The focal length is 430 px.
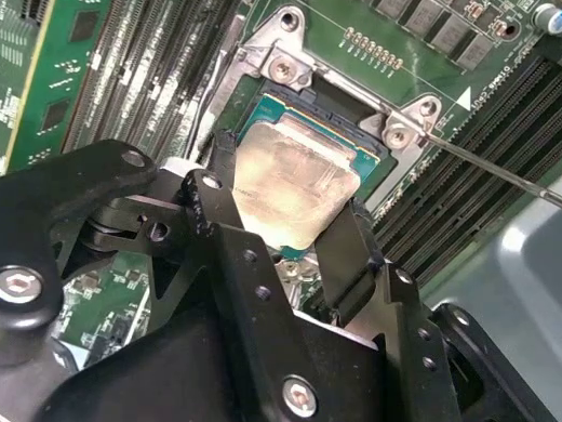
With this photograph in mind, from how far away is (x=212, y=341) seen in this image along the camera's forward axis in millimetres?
71

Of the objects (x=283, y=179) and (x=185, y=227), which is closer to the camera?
(x=185, y=227)

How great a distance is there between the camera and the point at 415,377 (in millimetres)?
81

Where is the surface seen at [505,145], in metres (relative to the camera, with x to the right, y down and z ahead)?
(0.081, -0.024, 0.158)

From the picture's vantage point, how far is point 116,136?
150 mm

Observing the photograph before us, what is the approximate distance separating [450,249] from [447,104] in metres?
0.065

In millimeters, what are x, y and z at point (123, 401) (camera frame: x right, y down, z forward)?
(-21, 25, 55)

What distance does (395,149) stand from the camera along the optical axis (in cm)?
15.7

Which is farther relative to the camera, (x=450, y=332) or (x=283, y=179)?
(x=283, y=179)

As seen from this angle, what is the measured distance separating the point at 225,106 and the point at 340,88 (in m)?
0.039

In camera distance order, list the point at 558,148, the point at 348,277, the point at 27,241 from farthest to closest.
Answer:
the point at 558,148, the point at 348,277, the point at 27,241

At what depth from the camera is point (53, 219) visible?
0.073m

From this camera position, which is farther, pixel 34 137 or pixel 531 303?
pixel 531 303

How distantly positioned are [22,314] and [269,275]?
4.4 centimetres

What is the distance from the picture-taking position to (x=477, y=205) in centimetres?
17.3

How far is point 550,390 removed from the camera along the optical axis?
141mm

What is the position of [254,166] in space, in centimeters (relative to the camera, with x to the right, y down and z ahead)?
(-0.9, -1.5, 14.2)

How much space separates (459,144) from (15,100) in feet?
0.518

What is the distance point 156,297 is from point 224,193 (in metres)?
0.031

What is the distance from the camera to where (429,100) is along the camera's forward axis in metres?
0.148

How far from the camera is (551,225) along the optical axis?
169mm

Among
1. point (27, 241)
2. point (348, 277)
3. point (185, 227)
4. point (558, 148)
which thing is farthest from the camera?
point (558, 148)

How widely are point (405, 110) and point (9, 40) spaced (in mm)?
133
